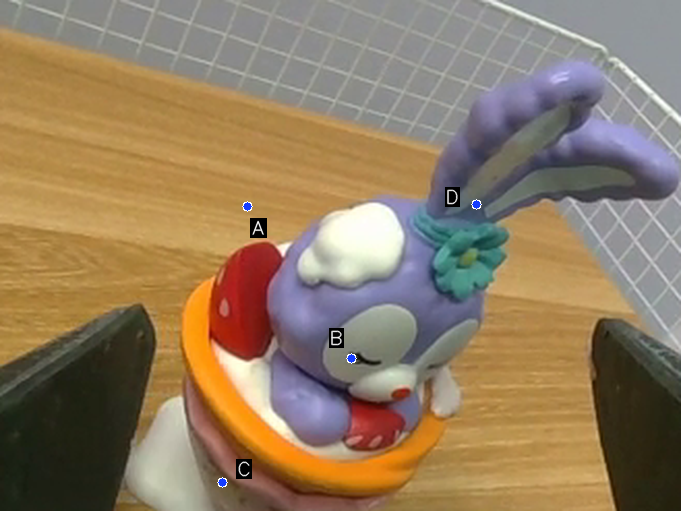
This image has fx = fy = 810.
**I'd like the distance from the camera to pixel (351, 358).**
12 centimeters.

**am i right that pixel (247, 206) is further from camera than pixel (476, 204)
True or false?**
True.

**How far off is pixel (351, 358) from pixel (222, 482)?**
4 centimeters.

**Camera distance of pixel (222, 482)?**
14 centimeters.

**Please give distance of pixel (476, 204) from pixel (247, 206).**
14 centimeters.

